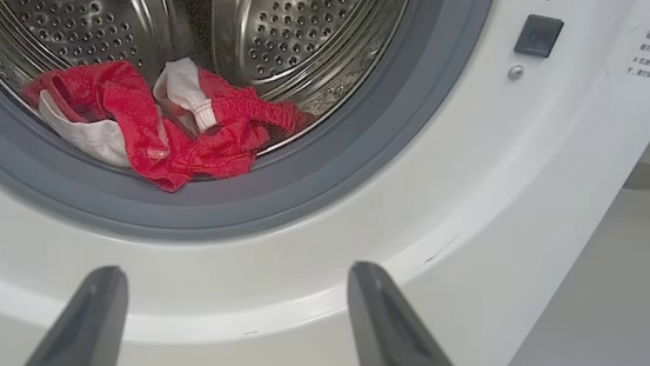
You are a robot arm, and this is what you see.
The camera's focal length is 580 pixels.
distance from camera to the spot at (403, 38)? 362 mm
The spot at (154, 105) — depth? 442 mm
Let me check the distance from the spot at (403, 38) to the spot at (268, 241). 157 mm
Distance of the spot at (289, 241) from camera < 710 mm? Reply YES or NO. YES
